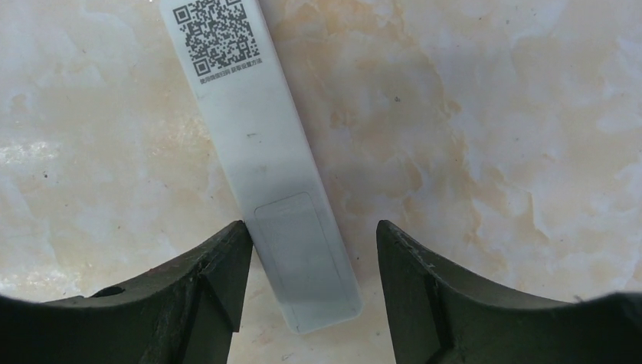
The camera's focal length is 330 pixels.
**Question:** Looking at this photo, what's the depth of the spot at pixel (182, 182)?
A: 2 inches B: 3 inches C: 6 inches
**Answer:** C

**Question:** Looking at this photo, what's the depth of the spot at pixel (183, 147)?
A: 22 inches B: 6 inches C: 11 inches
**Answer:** B

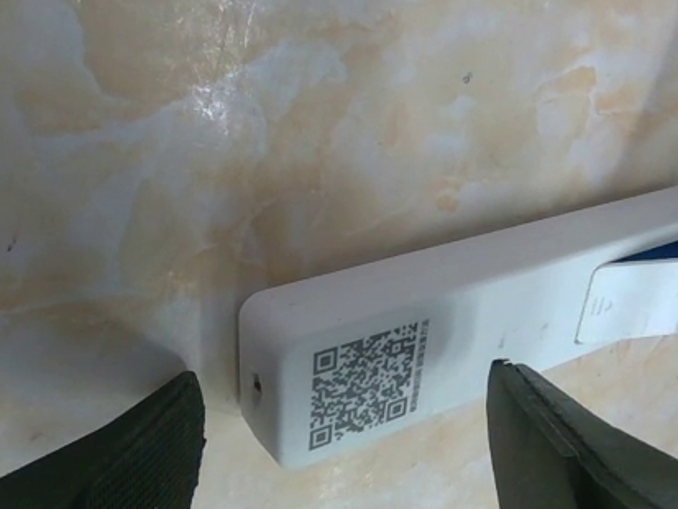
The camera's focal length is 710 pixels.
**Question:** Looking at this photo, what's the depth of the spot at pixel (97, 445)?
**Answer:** 4 inches

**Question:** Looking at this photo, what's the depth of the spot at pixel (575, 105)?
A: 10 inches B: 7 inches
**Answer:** B

